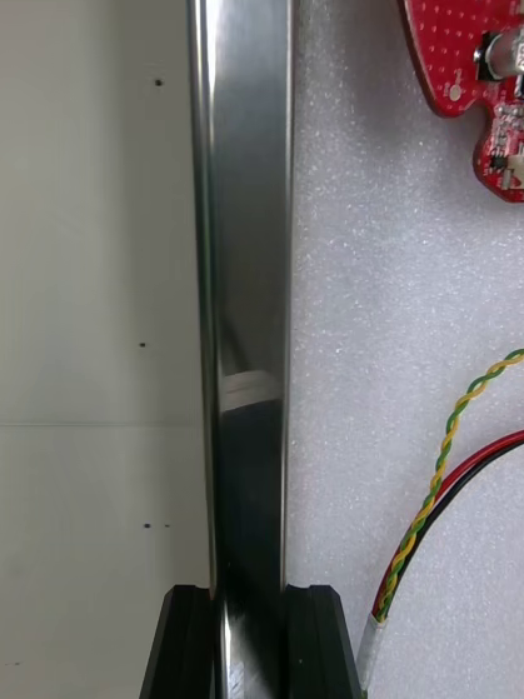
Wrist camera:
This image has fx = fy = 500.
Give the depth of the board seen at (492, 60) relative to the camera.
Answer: That's 0.108 metres.
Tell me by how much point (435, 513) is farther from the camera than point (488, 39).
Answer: Depth difference is 0.053 metres.
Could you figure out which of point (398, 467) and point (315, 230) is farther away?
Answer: Point (398, 467) is the more distant one.
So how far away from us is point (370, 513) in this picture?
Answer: That's 0.158 metres.
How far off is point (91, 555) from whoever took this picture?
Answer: The depth is 0.150 metres.
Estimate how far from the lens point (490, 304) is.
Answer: Roughly 0.141 metres from the viewpoint.
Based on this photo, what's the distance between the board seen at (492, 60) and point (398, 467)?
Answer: ~0.110 metres
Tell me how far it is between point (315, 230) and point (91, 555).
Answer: approx 0.117 metres
